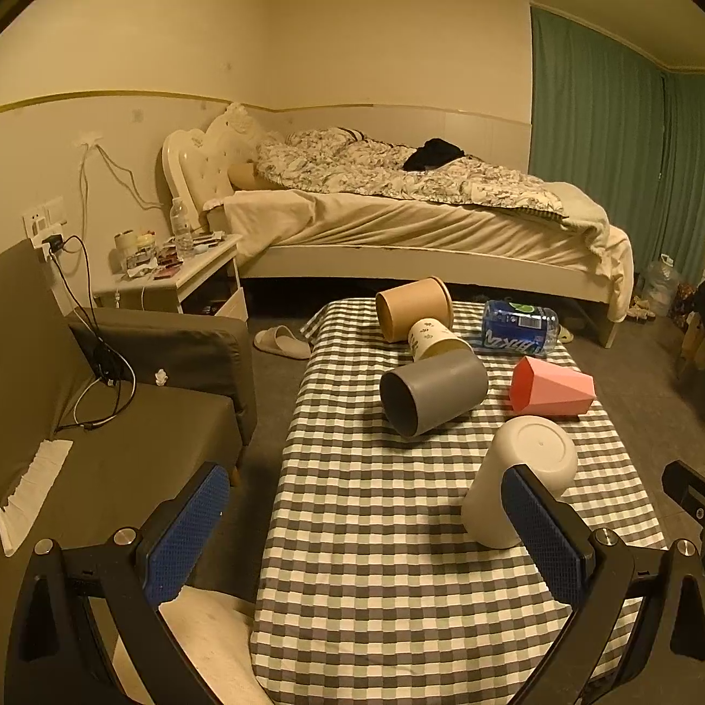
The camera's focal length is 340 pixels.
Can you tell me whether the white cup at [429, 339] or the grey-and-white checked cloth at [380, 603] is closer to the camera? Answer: the grey-and-white checked cloth
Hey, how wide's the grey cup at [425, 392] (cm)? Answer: 7 cm
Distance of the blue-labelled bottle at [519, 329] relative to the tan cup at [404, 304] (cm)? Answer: 17 cm
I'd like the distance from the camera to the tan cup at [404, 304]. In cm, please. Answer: 44 cm
